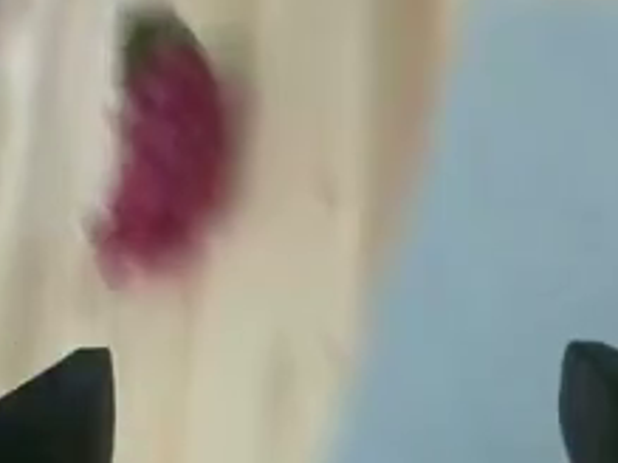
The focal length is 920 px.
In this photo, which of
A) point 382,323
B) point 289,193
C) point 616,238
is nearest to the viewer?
point 616,238

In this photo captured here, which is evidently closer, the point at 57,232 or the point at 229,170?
the point at 229,170

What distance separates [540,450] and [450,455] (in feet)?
0.120

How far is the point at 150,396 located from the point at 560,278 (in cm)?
21.2

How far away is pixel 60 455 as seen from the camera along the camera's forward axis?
0.083 meters

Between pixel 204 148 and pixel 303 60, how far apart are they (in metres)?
0.068

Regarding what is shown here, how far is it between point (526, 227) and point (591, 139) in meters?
0.043

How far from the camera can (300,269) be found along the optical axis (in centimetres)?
43.4

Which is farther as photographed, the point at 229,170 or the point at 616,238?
the point at 229,170

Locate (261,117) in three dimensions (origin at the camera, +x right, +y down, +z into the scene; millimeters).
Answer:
(-26, -59, 474)

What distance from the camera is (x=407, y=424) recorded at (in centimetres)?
38.2

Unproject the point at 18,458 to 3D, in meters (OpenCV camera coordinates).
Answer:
(-0.024, 0.019, 0.074)

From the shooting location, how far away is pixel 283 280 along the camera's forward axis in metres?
0.437

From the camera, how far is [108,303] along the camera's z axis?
0.493 m

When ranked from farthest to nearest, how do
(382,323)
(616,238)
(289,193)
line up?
(289,193), (382,323), (616,238)

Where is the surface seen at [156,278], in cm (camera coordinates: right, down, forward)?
(-8.1, 2.4, 47.9)

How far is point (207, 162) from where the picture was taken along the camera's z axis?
47.3 centimetres

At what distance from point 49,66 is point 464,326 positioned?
337mm

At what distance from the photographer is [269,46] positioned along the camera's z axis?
1.585 feet

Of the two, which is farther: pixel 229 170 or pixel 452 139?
pixel 229 170

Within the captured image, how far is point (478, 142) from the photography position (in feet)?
1.316

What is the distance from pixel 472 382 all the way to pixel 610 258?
7.2 centimetres

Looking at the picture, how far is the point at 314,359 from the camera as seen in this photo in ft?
1.361
